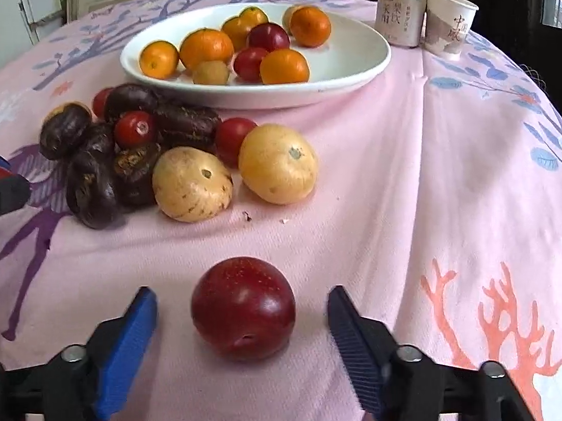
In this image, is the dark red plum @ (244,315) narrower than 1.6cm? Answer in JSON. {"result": false}
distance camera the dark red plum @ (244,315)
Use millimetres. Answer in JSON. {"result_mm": 99}
